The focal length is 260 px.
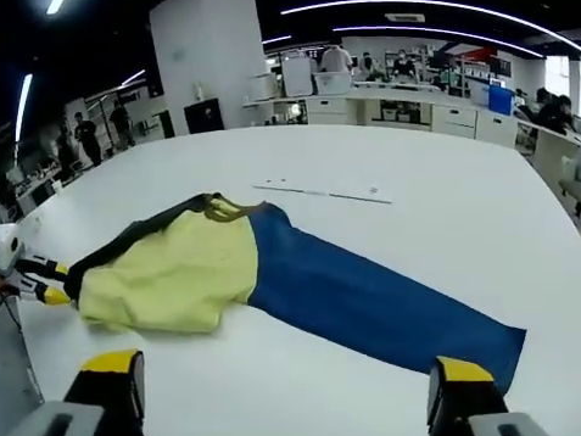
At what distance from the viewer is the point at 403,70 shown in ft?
15.086

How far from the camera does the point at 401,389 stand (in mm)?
170

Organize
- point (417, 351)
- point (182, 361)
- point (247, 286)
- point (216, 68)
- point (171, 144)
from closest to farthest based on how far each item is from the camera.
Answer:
1. point (417, 351)
2. point (182, 361)
3. point (247, 286)
4. point (171, 144)
5. point (216, 68)

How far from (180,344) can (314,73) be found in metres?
2.449

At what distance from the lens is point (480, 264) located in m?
0.273

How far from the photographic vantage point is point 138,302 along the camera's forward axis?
10.22 inches

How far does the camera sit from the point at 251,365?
0.213 meters

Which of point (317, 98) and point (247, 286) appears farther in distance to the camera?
point (317, 98)

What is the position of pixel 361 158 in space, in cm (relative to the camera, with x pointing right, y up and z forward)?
(18.3, 15.5, 64.0)

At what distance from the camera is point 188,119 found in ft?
8.481

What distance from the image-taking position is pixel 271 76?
2.422 m

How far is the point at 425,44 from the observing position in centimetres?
452.6

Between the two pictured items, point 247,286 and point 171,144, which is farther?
point 171,144

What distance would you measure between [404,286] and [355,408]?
0.151 m

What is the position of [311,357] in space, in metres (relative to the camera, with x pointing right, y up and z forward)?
(0.020, -0.130, 0.215)

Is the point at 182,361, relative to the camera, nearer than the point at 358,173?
Yes

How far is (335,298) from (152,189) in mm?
644

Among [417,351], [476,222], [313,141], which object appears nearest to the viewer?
[417,351]

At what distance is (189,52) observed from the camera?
2.389 meters

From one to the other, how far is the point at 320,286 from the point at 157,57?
142.23 inches

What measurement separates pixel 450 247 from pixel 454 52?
6719 mm

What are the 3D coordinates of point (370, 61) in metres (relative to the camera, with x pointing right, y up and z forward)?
(2.022, 3.969, 5.378)

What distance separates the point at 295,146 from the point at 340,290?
61.1 centimetres
